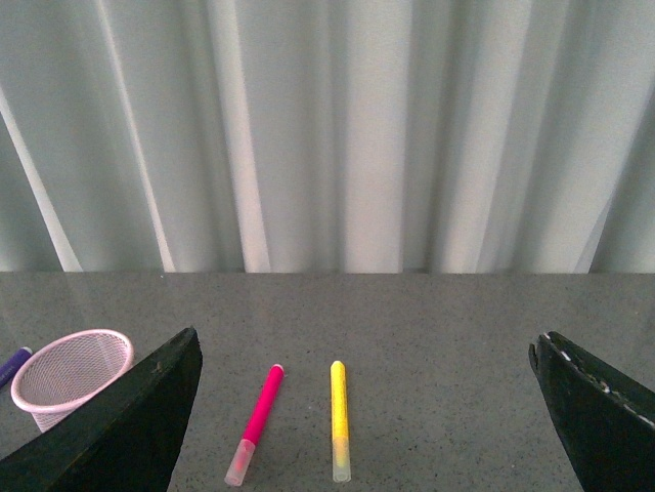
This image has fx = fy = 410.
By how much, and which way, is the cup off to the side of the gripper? Left: 24.6 cm.
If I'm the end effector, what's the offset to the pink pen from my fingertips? Left: 7.7 cm, down: 27.3 cm, forward: 18.3 cm.
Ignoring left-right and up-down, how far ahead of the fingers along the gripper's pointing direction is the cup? Around 18.7 cm.
